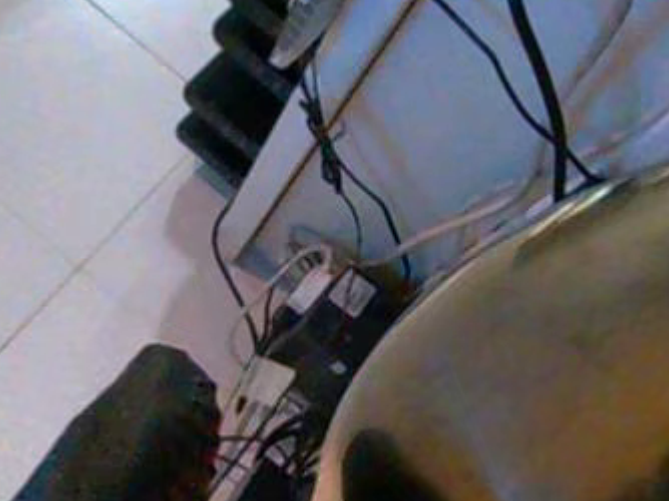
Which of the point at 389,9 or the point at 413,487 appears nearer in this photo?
the point at 413,487

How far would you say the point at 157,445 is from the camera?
78mm

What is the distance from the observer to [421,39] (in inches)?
20.69

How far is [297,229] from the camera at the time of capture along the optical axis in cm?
84.6

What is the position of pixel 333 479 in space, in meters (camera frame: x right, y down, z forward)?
(0.000, 0.026, 0.091)

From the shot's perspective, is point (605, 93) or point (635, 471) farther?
point (605, 93)

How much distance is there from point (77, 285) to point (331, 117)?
422mm

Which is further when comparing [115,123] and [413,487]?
[115,123]

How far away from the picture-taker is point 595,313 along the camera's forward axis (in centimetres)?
7.3

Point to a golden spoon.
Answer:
[623,383]

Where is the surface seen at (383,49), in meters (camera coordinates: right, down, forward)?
(0.032, -0.134, 0.552)

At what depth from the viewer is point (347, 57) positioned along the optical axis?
22.28 inches

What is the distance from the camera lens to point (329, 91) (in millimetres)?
598

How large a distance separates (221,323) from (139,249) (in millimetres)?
128

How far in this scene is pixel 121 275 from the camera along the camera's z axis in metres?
0.911

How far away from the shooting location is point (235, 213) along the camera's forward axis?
34.03 inches

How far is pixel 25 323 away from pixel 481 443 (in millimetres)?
857

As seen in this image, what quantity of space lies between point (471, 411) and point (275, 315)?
0.740 metres
